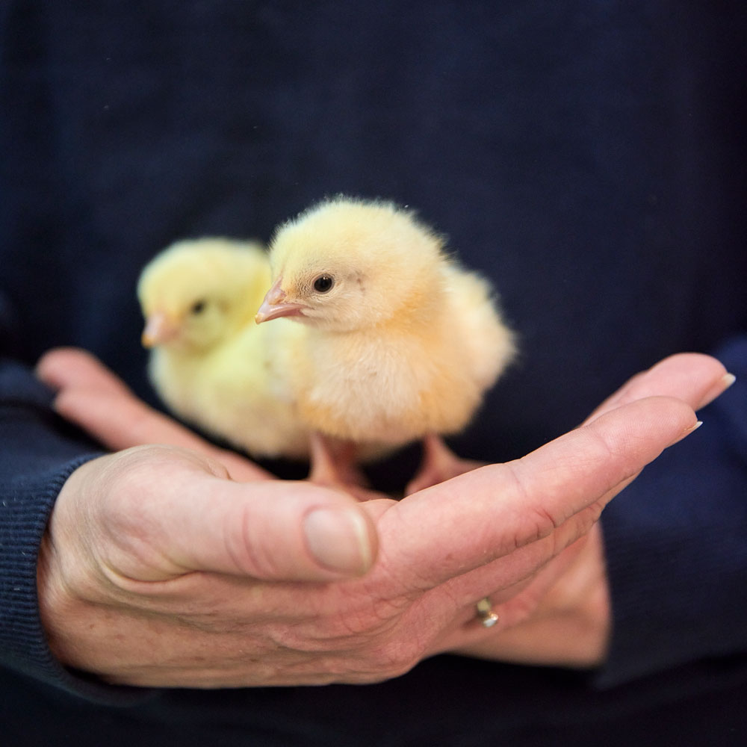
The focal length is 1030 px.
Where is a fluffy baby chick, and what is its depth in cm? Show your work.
Location: (382, 331)
Edge pixels: (312, 208), (460, 472)
Apparent size = √((460 - 312)² + (472 - 208)²) = 303 px
Real size ≈ 7.5 cm
Distance from the camera = focal length · real size / apparent size = 1030 · 7.5 / 303 = 25.5 cm
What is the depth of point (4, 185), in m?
0.306
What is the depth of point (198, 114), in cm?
27.0
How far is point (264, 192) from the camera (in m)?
0.267
